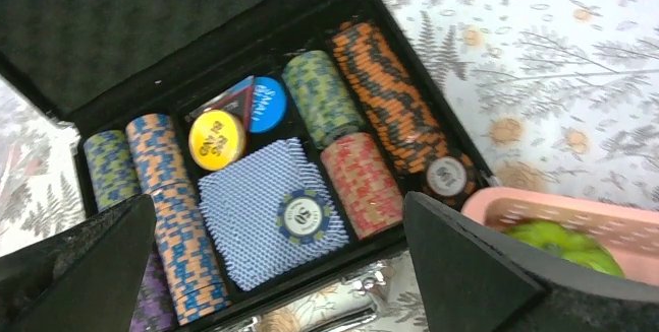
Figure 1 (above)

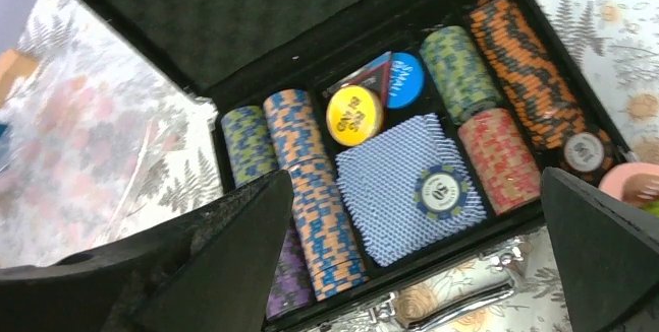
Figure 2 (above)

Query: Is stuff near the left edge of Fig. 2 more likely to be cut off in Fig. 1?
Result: yes
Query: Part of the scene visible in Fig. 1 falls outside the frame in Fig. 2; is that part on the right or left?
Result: right
